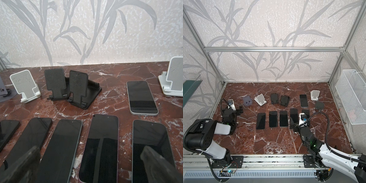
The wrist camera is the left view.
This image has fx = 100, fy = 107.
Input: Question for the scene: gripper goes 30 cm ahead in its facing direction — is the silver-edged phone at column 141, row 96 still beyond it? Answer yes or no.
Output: no
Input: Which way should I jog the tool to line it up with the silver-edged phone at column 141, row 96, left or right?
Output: right
